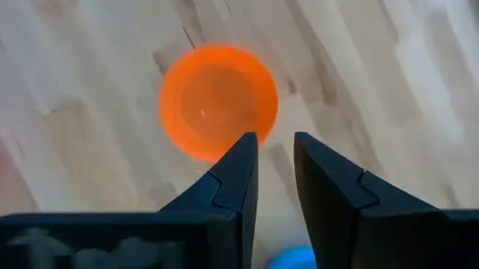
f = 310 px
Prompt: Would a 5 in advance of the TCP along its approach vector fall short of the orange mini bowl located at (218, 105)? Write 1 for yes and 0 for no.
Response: 1

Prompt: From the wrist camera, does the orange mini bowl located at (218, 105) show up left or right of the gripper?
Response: left

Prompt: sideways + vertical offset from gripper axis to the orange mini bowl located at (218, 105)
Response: left 2.0 in, down 3.0 in

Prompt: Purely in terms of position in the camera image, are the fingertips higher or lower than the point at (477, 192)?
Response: higher

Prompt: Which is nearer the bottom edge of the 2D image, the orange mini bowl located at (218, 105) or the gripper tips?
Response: the gripper tips

